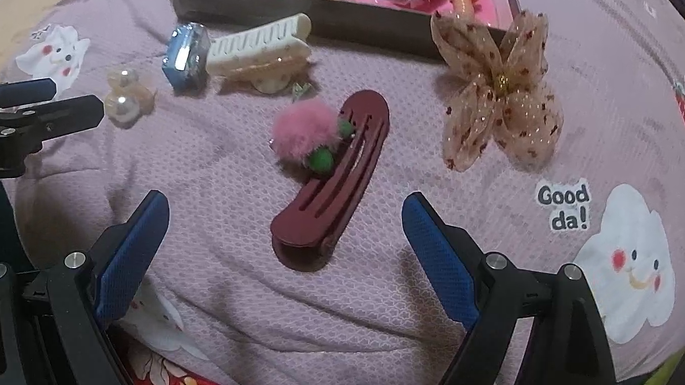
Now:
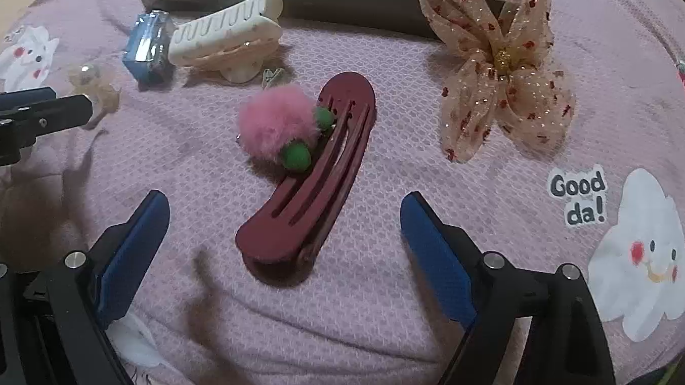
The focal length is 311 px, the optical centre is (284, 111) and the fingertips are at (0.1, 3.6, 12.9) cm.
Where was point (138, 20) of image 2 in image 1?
[175, 30]
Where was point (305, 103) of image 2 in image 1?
[331, 116]
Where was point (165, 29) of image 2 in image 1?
[201, 41]
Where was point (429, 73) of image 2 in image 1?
[436, 92]
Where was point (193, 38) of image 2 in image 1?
[230, 52]
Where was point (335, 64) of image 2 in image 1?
[355, 81]
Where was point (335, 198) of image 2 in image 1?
[352, 197]
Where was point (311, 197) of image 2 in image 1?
[333, 195]
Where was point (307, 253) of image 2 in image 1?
[329, 241]
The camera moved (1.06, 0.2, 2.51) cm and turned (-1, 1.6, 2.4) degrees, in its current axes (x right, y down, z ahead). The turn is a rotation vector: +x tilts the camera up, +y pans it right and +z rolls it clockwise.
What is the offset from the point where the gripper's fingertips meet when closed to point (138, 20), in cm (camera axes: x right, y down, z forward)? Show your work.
Same point in image 1: (175, 30)
Lens distortion: too large to triangulate
Depth ≈ 19.9 cm
Right of the camera ≈ -10.5 cm
Down from the camera ≈ -6.6 cm
Offset = (right, down, depth) - fingertips = (-10.5, -6.6, 19.9) - (0.1, 3.6, 12.9) = (-10.6, -10.2, 7.0) cm
Between the fingers? no
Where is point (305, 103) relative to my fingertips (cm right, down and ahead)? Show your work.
Same point in image 1: (331, 116)
Lens distortion: small
Corrected for the turn = (331, 116) rotated by (1, -1.6, -2.4) degrees = (322, 109)
Shift in x = 322 - 305 = 17 px
Pixels from centre = 322 - 284 = 38 px
Depth = (focal length × move right - pixels from centre × move ahead) / shift = (311 × 1.06 - 38 × 2.51) / 17 = (329.66 - 95.38) / 17 = 234.28 / 17 = 13.8 cm
Right of the camera = (x - centre x) × depth / focal length = (305 - 284) × 13.8 / 311 = 0.9 cm
Down from the camera = (y - centre y) × depth / focal length = (103 - 111) × 13.8 / 311 = -0.4 cm
Offset = (right, down, depth) - fingertips = (0.9, -0.4, 13.8) - (0.1, 3.6, 12.9) = (0.8, -4.0, 0.9) cm
Between the fingers? no
